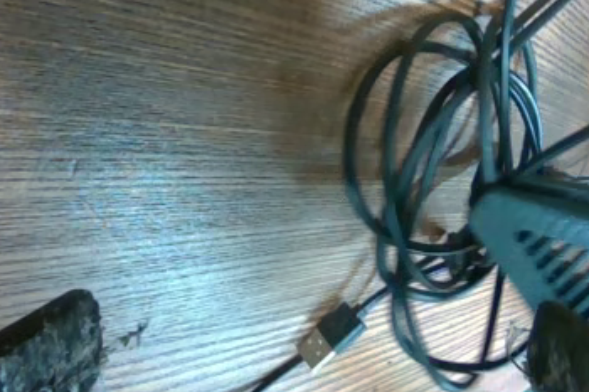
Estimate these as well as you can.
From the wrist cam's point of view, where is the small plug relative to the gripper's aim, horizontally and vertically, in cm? 0.8 to the right; 10.5 down
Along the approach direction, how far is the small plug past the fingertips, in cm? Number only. 10.0
